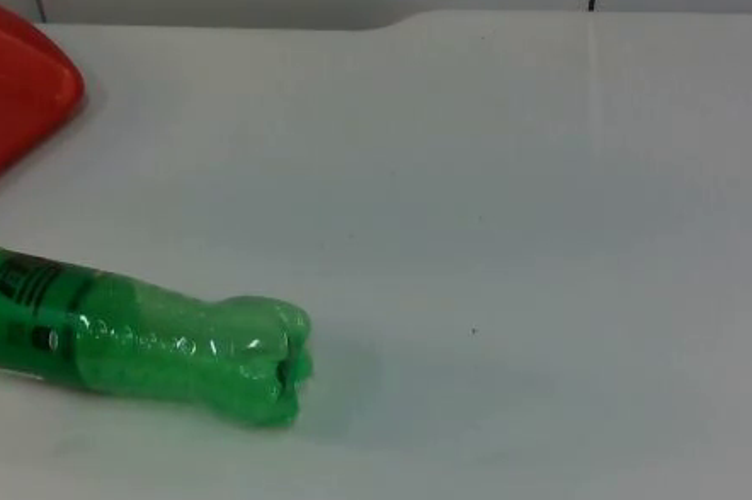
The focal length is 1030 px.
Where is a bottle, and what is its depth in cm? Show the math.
Position in the image: (79, 327)
Edge pixels: (63, 382), (85, 269)
Span in pixels = √((85 − 63)² + (382 − 269)²) = 115 px
True span ≈ 5.4 cm
Distance from the camera = focal length × true span ÷ span in pixels = 1030 × 5.4 ÷ 115 = 48.4 cm
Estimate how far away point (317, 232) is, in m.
0.58
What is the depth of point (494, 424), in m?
0.49
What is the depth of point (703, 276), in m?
0.55
